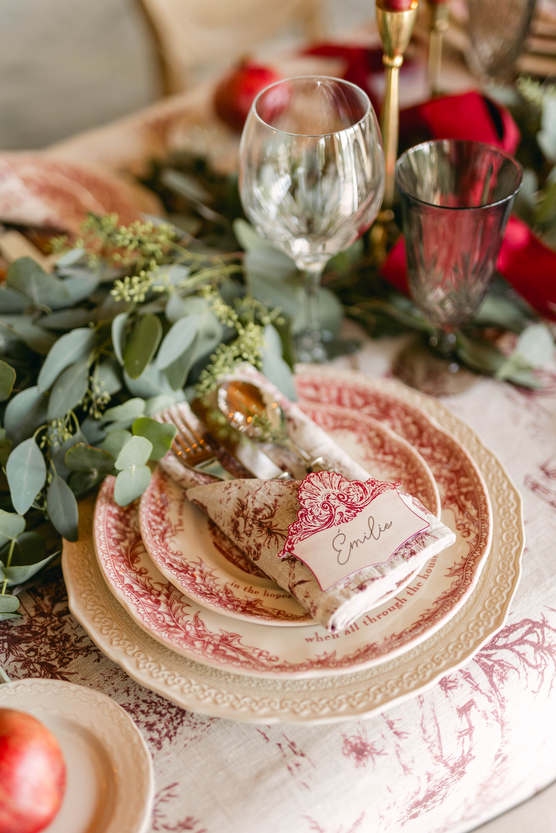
From the viewpoint of this photo, the place card is 558 mm away.
Comparing the wine glass near (312,178) and the folded linen napkin near (268,537), the smaller distance from the camera belongs to the folded linen napkin.
Judging by eye, the cream scalloped charger plate near (356,681) is 530 mm from the camera.
The estimated distance from the folded linen napkin near (268,537) to the cream scalloped charger plate near (356,681) is 106 mm.
Looking through the camera, the point at (425,367) is about 790 mm away.
The straight-line distance between the place card near (348,525) and the wine glass near (312,178) is 306 mm.
